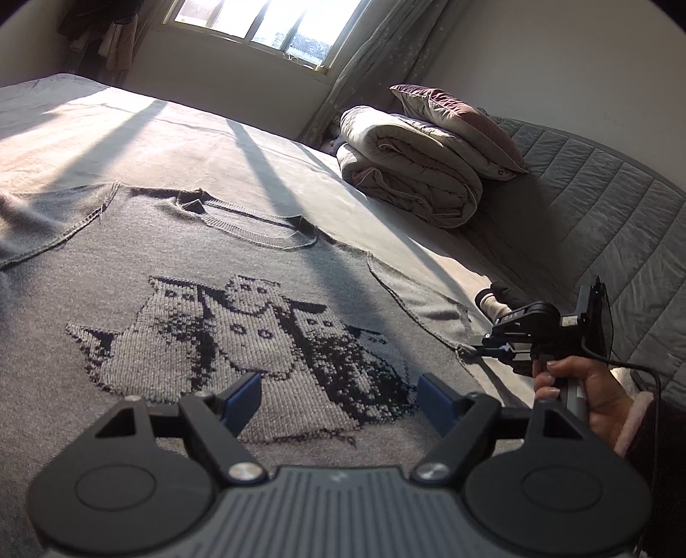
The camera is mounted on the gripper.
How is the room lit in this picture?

Bright daylight comes in through the window and casts long streaks of light and shadow.

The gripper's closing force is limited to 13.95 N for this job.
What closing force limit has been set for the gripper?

13.95 N

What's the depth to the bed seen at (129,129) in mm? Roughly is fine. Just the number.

517

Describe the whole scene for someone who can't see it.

A grey knitted top with an animal design lies spread out on a bed in a sunlit room, with folded bedding and a cushion stacked near a quilted headboard. On the right, a hand holds a dark gripper-like device close to one of the sleeves. Dark gripper parts with blue pads show at the bottom of the view.

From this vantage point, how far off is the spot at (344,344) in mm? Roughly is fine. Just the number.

275

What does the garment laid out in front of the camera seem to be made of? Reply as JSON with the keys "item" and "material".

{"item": "sweater", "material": "knitted fabric"}

